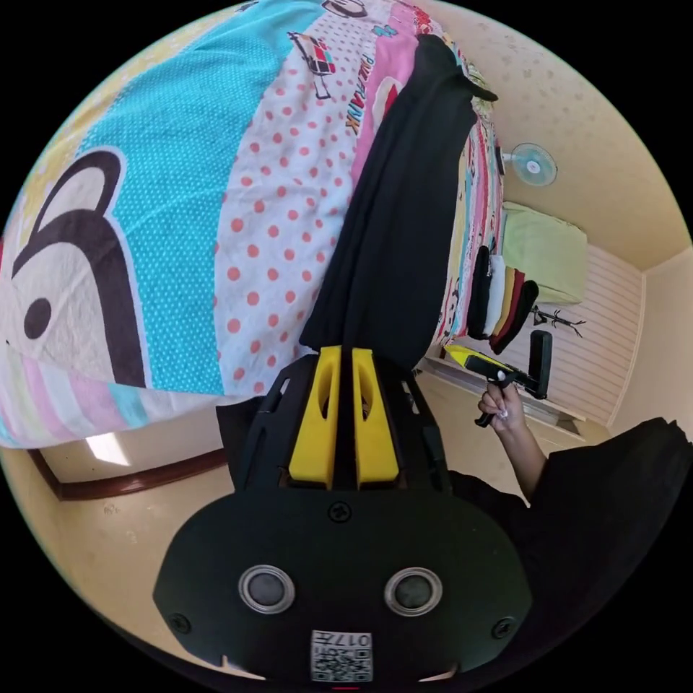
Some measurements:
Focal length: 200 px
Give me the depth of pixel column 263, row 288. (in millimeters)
133 mm.

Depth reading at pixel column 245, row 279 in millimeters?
122 mm.

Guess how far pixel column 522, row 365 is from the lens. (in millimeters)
2182 mm.

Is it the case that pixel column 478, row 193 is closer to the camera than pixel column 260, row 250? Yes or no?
No.

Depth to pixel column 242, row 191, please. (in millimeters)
99 mm.

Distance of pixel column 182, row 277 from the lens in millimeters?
90 mm.

